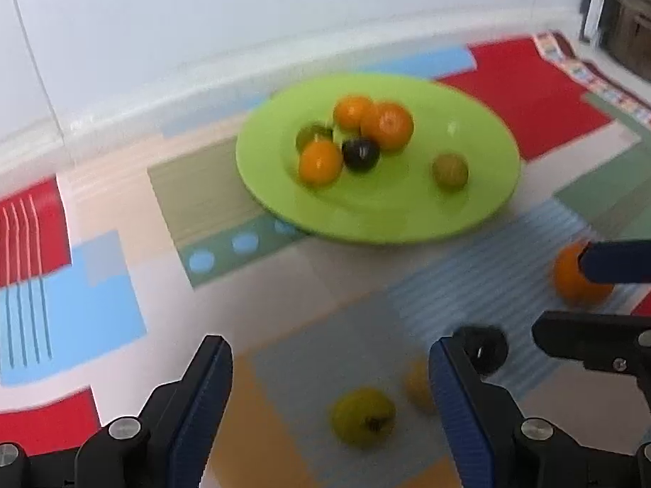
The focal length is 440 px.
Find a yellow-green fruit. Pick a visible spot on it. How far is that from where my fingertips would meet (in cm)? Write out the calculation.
Where the fingertips would meet: pixel (329, 347), depth ≈ 13.1 cm
Yellow-green fruit: pixel (362, 417), depth ≈ 17.6 cm
Ahead = object depth - fingertip depth = 17.6 - 13.1 = 4.5 cm
Right of the fingertips ≈ 1.4 cm
Down from the fingertips ≈ 4.4 cm
Distance = sqrt(ahead^2 + right^2 + down^2) = sqrt(4.5^2 + 1.4^2 + 4.4^2) = 6.4 cm
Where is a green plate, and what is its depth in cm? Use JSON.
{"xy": [476, 207], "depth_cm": 27.8}
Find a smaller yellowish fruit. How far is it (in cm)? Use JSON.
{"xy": [416, 381], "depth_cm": 19.3}
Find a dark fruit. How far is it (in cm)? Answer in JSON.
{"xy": [484, 345], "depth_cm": 20.0}
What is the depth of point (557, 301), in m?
0.241
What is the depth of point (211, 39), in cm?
33.7
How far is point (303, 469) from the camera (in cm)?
18.2
